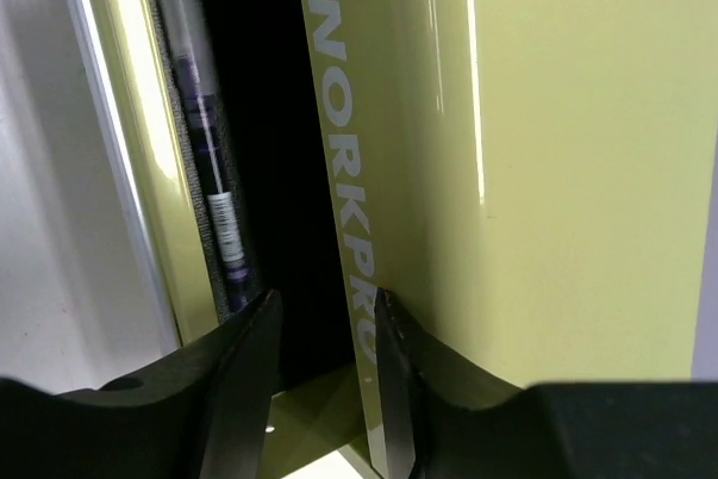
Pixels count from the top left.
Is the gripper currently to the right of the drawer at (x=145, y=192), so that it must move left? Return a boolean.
True
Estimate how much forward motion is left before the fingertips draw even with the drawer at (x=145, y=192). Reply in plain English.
To be level with the drawer at (x=145, y=192), the gripper must still advance 17mm.
